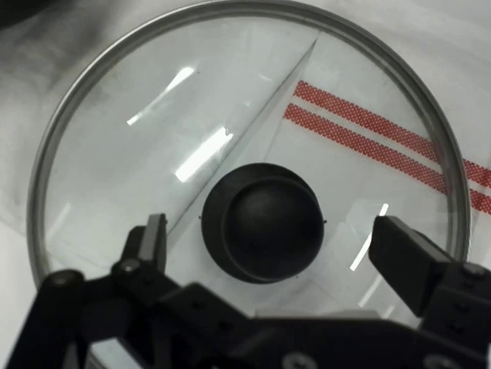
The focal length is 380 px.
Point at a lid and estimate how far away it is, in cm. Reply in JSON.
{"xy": [242, 83], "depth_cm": 22.4}
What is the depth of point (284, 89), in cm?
22.5
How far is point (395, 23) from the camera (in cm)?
22.9
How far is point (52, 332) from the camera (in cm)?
8.8
